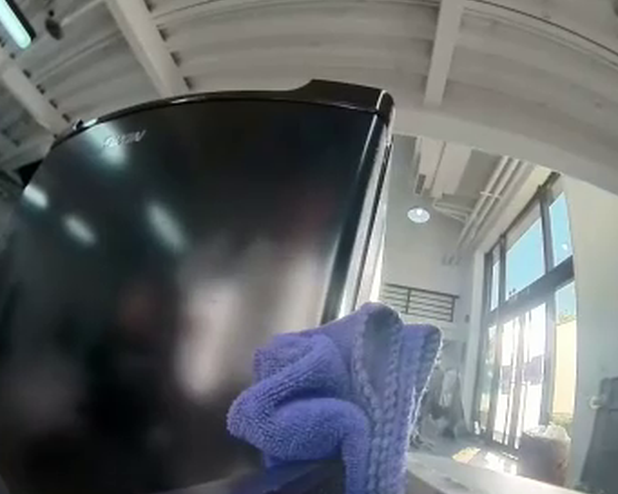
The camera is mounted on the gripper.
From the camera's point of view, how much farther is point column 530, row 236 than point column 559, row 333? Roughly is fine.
Close to 1.43 meters.
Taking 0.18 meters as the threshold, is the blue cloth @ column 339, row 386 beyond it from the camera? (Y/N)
N
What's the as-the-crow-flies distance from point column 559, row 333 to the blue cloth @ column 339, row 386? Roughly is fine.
That's roughly 4.17 meters.
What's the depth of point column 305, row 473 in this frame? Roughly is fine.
That's 0.07 meters.
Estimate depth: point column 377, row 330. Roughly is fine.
0.09 meters.
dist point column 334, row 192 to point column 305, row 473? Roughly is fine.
Just about 0.13 meters.
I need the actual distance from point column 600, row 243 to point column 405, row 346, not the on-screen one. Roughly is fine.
They're about 3.27 meters apart.
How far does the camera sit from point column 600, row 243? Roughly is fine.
Around 1.81 meters.
